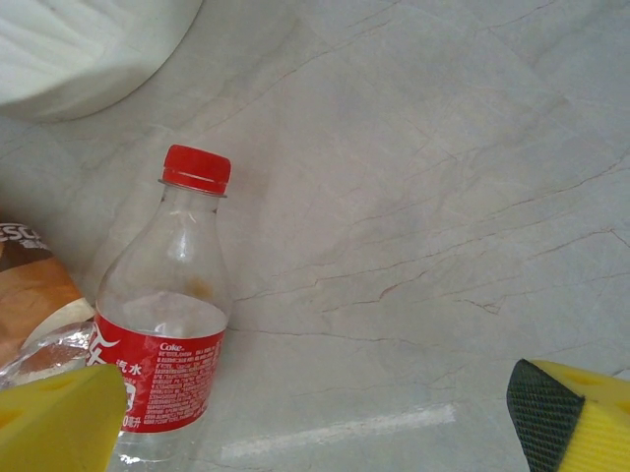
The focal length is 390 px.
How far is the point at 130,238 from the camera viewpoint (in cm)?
22.9

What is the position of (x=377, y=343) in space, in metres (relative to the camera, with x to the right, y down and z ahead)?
(0.035, 0.056, 0.204)

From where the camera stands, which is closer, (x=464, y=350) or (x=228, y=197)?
(x=464, y=350)

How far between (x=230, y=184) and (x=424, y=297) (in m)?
0.121

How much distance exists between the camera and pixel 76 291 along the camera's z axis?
19.1cm

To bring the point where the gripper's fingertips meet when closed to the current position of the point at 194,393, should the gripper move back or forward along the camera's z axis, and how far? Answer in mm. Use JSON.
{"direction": "forward", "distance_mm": 86}

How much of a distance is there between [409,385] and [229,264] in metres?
0.117

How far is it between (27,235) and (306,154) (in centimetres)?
15.5

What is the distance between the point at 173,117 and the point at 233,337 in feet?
0.428

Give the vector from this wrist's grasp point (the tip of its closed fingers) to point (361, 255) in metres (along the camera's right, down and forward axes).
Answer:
(0.025, -0.026, 0.111)

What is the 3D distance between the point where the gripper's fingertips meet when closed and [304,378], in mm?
127

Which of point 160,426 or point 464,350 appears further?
point 464,350

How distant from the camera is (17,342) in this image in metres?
0.172

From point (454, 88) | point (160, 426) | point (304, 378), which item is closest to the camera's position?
point (160, 426)

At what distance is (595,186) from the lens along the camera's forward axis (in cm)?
18.1

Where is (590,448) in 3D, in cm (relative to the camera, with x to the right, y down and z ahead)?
(5.0, 3.7, 6.8)

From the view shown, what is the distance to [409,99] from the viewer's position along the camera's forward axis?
0.640 feet

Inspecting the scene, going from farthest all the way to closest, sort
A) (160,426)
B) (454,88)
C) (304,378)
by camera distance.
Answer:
(304,378) > (454,88) > (160,426)

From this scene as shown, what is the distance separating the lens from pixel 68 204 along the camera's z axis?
0.774ft

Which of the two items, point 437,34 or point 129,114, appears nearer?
point 437,34

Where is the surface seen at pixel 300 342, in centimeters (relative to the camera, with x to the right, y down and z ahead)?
(-0.5, 5.8, 21.2)

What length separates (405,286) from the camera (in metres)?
0.200

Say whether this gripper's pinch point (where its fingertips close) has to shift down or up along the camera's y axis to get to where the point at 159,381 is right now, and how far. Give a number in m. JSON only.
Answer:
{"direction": "down", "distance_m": 0.027}

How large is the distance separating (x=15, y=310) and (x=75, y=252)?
0.068 meters

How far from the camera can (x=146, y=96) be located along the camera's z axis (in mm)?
222

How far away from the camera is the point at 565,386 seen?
0.243 ft

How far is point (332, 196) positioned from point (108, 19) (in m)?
0.129
